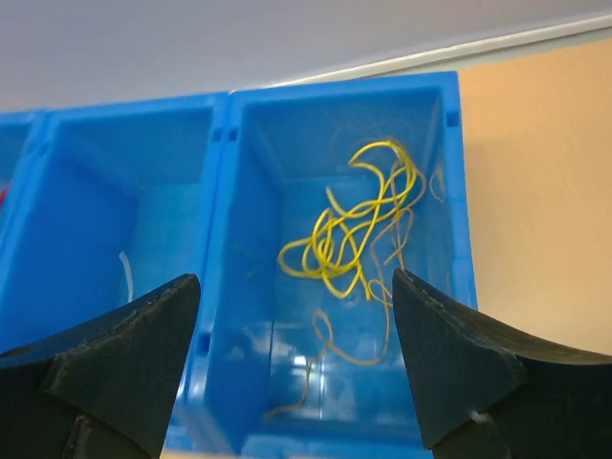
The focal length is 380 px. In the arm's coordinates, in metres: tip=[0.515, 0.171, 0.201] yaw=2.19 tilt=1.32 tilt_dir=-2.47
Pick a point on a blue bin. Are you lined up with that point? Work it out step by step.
Blue bin: at (292, 141)
Where the gripper would land, going straight down: (344, 344)
Gap right in the picture ≈ -0.026 m
Gap up in the picture ≈ 0.145 m
Picture right, in the arm's axes = (cos(yaw), sin(yaw)) = (cos(2.19), sin(2.19)) = (-0.580, 0.814)
Picture up, in the arm's axes = (-sin(yaw), cos(yaw)) = (-0.814, -0.580)
Move = gap right × picture right + gap up × picture up = -0.026 × (-0.580, 0.814) + 0.145 × (-0.814, -0.580) = (-0.103, -0.105) m
Target = tip + move = (0.515, 0.171) + (-0.103, -0.105) = (0.412, 0.066) m
Distance to move = √((-0.103)² + (-0.105)²) = 0.147 m
Lined up (within 0.02 m)? 0.147 ≥ 0.02, so no
